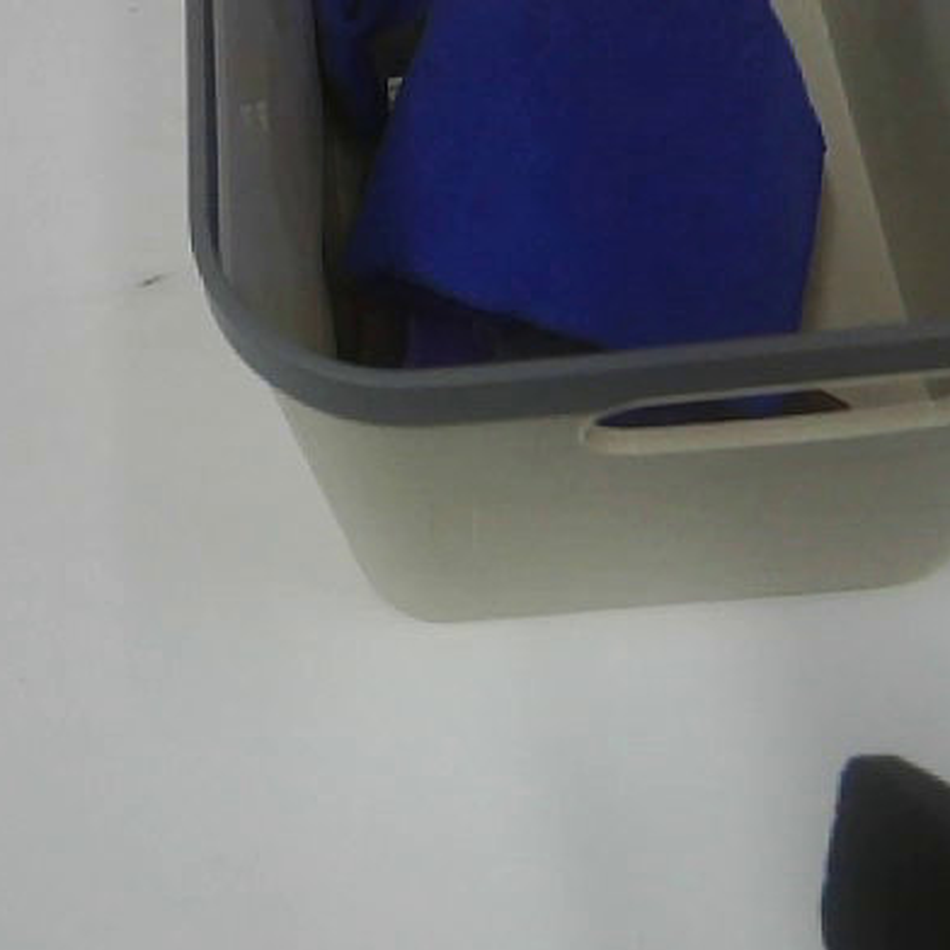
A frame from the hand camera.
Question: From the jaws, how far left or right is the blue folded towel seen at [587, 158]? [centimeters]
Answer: 8.6 cm to the right

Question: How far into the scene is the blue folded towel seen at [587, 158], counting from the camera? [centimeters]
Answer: 41.9 cm

